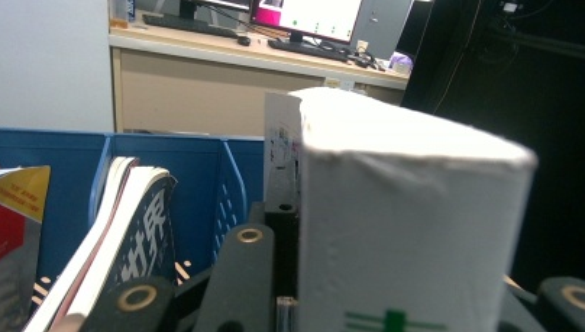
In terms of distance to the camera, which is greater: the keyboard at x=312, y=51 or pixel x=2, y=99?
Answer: The keyboard at x=312, y=51.
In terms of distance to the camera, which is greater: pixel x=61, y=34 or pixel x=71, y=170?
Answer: Pixel x=61, y=34.
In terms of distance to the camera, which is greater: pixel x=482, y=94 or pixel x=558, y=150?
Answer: Pixel x=482, y=94.
